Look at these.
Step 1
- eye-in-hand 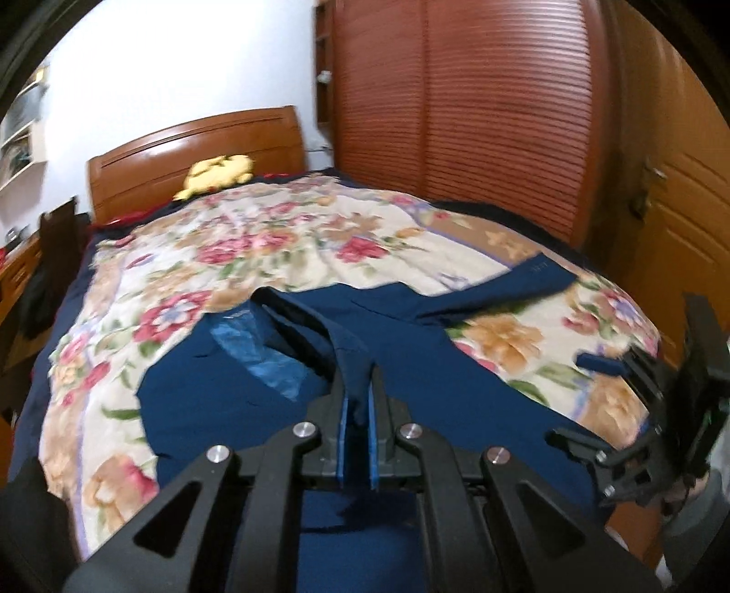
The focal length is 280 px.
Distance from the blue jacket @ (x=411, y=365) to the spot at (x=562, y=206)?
~72.1 cm

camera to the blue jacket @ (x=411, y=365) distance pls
~39.5 cm

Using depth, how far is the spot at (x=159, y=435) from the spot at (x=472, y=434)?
~39.6 cm

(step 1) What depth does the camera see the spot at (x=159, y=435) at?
~26.1 cm

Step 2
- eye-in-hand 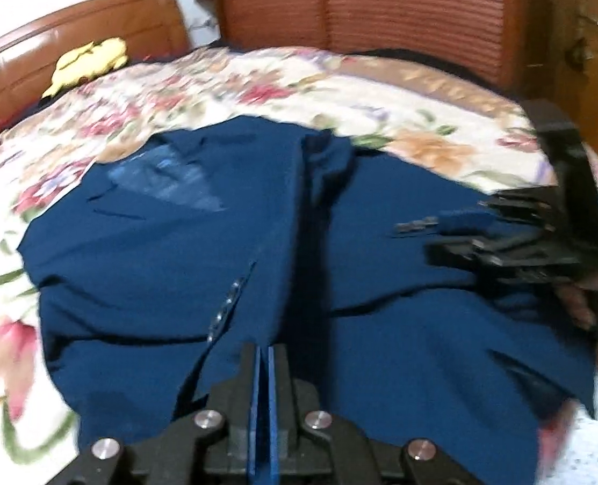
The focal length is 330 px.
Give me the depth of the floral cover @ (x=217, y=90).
~81.4 cm

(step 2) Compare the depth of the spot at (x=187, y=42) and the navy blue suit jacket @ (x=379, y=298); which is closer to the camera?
the navy blue suit jacket @ (x=379, y=298)

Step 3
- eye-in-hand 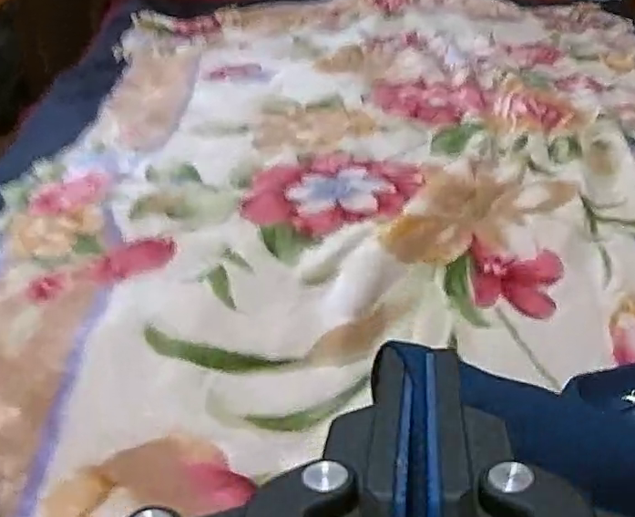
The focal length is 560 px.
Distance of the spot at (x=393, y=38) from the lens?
~119.5 cm

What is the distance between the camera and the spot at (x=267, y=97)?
~89.8 cm

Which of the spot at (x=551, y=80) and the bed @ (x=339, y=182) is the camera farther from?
the spot at (x=551, y=80)

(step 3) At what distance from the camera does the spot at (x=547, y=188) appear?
~58.5 cm

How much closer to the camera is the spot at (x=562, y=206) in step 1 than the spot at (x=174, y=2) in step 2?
81.6 cm

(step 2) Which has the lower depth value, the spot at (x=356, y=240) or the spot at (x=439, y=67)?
the spot at (x=356, y=240)

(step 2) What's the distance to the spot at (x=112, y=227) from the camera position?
~36.4 cm

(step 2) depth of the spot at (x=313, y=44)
~115.9 cm

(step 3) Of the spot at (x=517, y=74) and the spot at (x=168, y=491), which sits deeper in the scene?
the spot at (x=517, y=74)

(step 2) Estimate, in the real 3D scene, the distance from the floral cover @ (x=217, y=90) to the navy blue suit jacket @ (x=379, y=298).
~78.7 cm

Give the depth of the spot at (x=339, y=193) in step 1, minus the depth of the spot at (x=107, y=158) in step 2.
66.3 cm

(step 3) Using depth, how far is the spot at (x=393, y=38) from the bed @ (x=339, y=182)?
~70.6 cm

